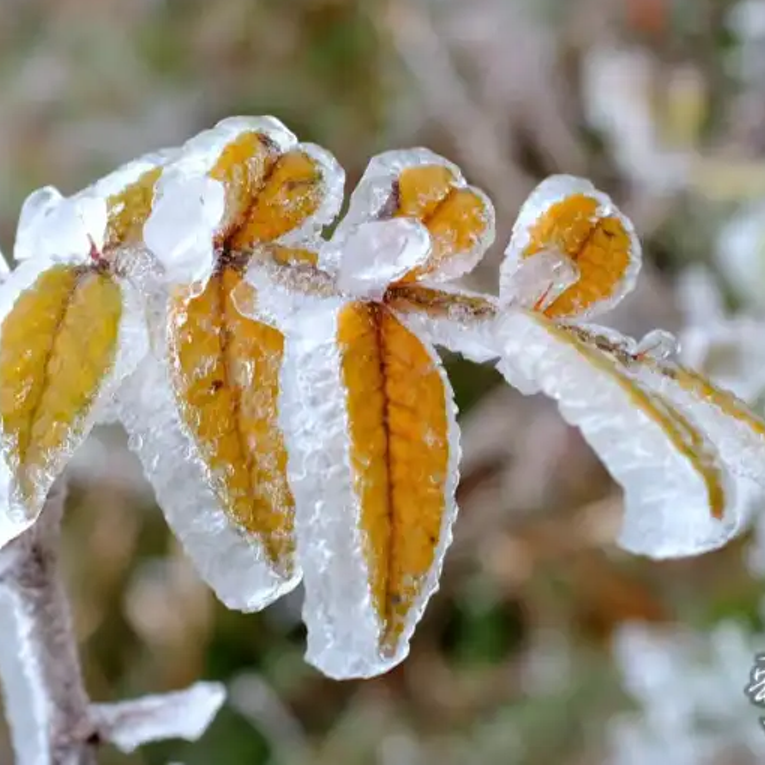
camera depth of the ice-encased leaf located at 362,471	18.4cm
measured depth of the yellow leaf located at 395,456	18.6cm
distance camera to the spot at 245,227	19.4cm
